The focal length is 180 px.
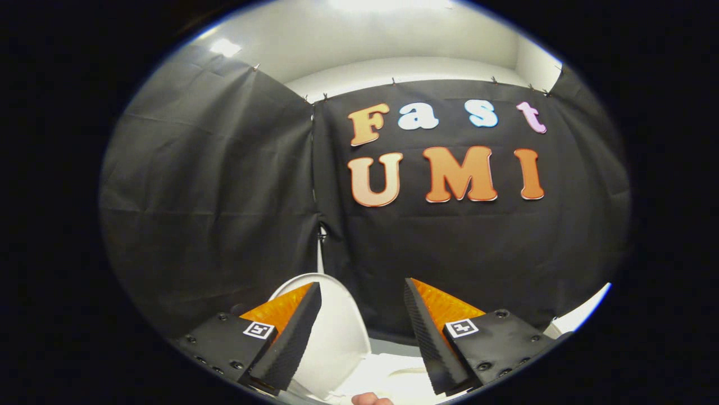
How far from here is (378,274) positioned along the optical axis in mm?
1201

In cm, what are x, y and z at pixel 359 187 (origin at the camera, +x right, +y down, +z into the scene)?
(-2.9, -17.9, 122.9)

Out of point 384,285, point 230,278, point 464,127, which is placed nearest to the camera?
point 230,278

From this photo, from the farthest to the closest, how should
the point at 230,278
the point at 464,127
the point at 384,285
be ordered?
the point at 384,285, the point at 464,127, the point at 230,278

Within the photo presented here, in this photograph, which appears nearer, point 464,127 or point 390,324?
point 464,127

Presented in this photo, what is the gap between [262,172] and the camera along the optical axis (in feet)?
3.16

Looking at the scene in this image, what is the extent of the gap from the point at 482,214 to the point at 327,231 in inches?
42.30

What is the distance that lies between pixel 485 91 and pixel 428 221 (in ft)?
3.78

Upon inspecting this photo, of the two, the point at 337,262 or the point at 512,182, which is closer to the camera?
the point at 512,182

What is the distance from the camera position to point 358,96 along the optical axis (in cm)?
124.6

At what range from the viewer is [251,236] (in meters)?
0.85

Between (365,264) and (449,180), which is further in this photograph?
(365,264)

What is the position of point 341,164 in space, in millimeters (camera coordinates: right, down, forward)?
(-164, -386, 1312)

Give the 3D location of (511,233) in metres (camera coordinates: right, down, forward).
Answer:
(0.815, 0.148, 0.766)

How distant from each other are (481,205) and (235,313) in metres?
1.46

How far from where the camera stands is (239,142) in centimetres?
79.6

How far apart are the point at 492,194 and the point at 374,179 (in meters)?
0.73

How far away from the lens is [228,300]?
615 millimetres

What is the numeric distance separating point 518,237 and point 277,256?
140.7cm

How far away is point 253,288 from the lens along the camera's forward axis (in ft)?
2.56

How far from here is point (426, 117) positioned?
100.4 centimetres

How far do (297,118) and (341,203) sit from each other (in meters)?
0.87

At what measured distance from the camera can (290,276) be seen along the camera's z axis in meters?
1.04
